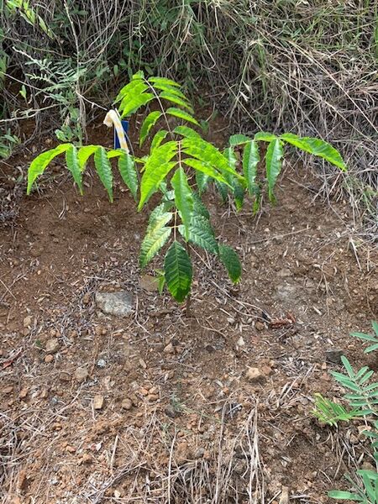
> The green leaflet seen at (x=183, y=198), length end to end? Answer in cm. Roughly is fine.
9
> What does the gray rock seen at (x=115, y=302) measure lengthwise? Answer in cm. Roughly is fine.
7
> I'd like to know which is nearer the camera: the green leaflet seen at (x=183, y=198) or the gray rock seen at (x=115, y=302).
green leaflet
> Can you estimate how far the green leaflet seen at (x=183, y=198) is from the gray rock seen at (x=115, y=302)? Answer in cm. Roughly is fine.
42
